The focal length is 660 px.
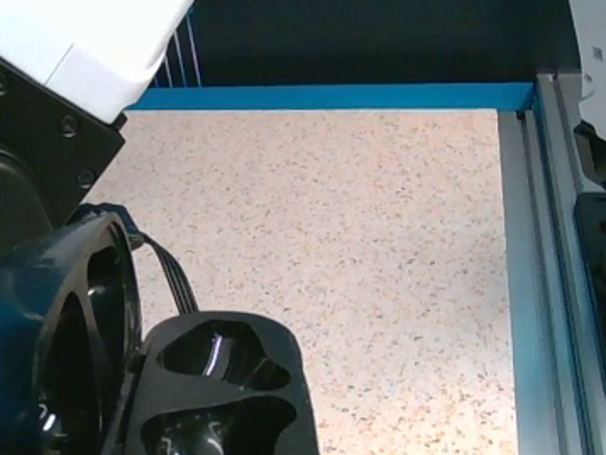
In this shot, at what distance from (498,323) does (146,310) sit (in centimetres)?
24.8

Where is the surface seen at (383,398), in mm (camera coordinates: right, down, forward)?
(49, 106, 414)

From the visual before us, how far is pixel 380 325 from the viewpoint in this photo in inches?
18.13

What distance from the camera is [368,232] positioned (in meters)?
0.54

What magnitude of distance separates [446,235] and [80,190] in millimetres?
384

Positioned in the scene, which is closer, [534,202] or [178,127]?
[534,202]

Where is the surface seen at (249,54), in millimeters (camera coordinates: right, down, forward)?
(-62, -195, 753)

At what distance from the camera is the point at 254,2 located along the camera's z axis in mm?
713

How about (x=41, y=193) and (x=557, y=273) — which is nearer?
(x=41, y=193)

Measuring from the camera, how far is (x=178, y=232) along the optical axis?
55.7 centimetres

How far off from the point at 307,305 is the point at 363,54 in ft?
1.16

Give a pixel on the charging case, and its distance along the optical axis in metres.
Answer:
(217,445), 0.072 metres

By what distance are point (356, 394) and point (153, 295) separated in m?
0.18

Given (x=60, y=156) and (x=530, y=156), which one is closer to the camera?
(x=60, y=156)

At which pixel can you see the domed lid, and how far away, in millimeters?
[29, 376], 54 millimeters

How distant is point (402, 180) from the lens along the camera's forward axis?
23.21 inches

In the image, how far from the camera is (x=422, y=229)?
0.54m

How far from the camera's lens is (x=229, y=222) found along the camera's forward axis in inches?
22.21

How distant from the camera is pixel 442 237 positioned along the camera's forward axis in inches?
20.76
